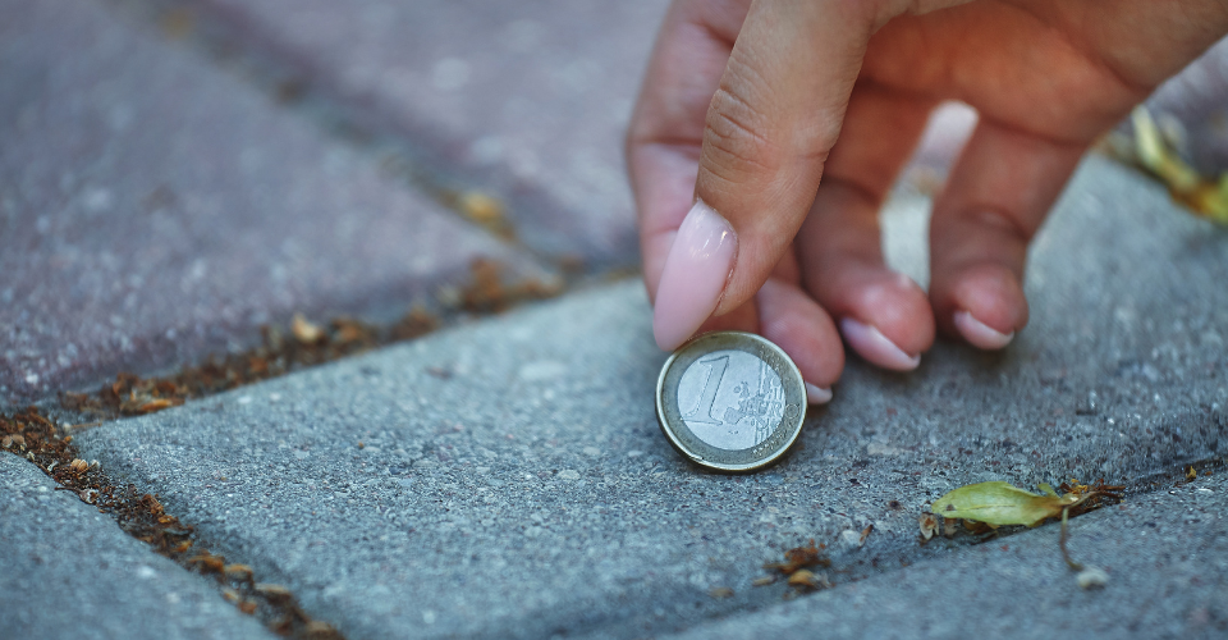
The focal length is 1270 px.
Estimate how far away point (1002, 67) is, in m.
0.22
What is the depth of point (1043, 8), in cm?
21.0
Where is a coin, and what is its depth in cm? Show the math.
Pixel: (731, 401)
Edges: (656, 385), (805, 416)
Apparent size = sqrt((805 - 656)^2 + (416 - 385)^2) = 152 px
True size: about 2.3 cm
Distance from the camera = focal length * true size / apparent size = 1270 * 2.3 / 152 = 19.2 cm
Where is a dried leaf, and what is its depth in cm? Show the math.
Pixel: (1003, 503)
Edges: (933, 504), (1085, 498)
Apparent size = sqrt((1085 - 933)^2 + (504 - 498)^2) = 152 px
True size: about 2.1 cm
Distance from the camera = focal length * true size / apparent size = 1270 * 2.1 / 152 = 17.5 cm
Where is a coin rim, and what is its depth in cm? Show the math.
Pixel: (783, 421)
Edges: (656, 406), (805, 401)
Apparent size = sqrt((805 - 656)^2 + (406 - 401)^2) = 149 px
True size: about 2.3 cm
Distance from the camera = focal length * true size / apparent size = 1270 * 2.3 / 149 = 19.6 cm
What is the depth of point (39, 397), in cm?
20.1
